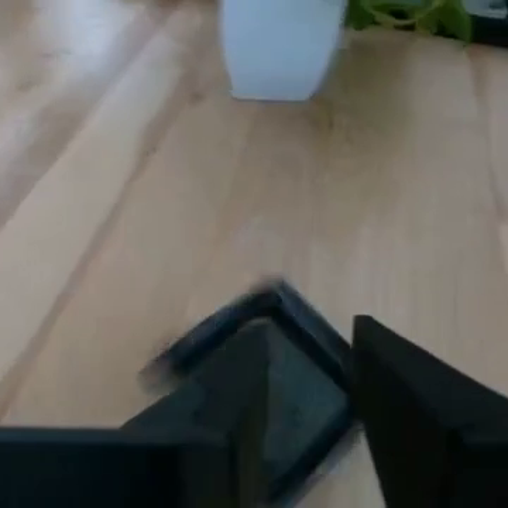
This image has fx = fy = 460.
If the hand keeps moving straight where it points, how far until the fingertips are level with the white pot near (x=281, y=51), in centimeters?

That'd be 18.4 cm.

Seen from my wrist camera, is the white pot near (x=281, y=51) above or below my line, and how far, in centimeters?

7.4 cm up relative to the gripper axis.

